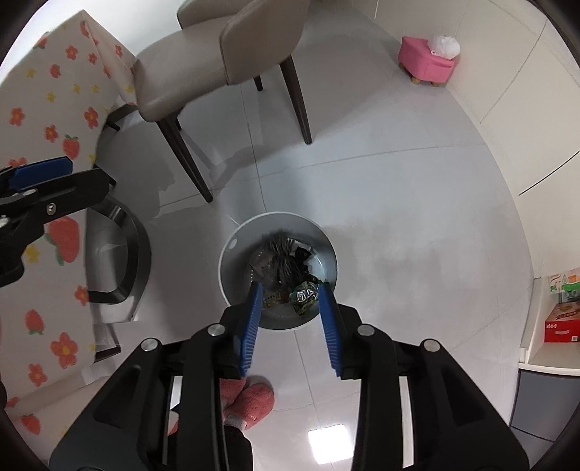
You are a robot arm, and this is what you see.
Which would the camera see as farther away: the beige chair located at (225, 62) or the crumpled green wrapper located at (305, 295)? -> The crumpled green wrapper.
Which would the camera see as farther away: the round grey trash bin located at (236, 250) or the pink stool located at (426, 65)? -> The pink stool.
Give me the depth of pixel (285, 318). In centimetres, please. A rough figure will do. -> 59 cm.
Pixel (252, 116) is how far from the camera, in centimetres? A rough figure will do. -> 87 cm.
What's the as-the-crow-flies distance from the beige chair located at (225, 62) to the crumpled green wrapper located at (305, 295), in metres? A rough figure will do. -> 0.60 m.
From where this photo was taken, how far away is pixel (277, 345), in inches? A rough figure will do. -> 24 in.
